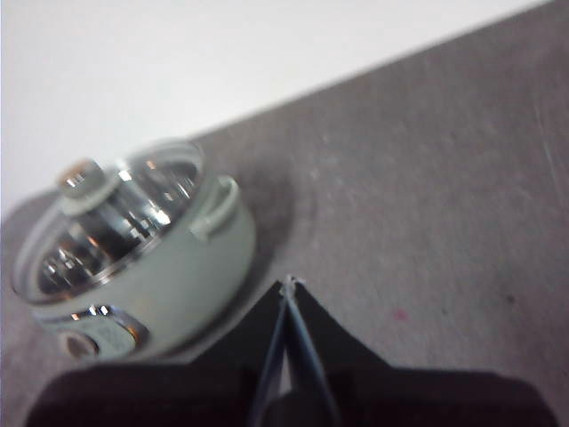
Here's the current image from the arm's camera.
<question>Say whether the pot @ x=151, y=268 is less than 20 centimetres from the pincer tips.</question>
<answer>No</answer>
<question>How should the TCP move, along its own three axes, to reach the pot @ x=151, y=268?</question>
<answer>Left 12.7 centimetres, down 10.7 centimetres, forward 20.7 centimetres</answer>
